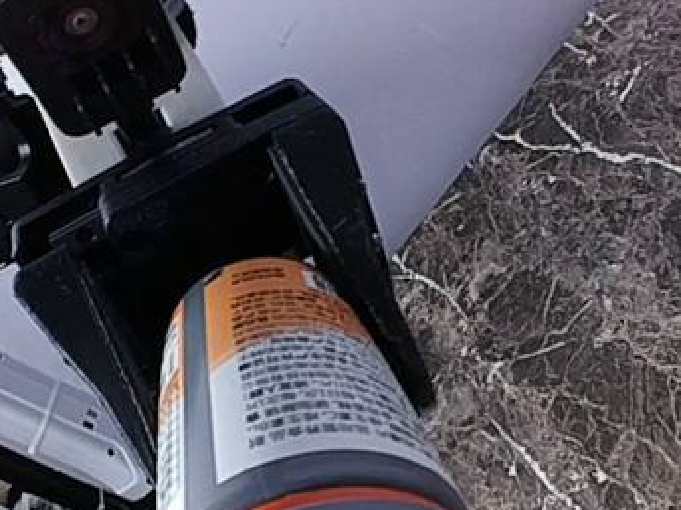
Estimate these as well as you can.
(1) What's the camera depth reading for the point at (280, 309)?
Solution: 13.3 cm.
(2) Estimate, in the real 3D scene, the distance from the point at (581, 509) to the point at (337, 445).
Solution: 33.2 cm.
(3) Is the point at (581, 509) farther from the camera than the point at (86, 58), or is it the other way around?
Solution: The point at (581, 509).
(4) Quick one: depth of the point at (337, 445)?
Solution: 9.1 cm.
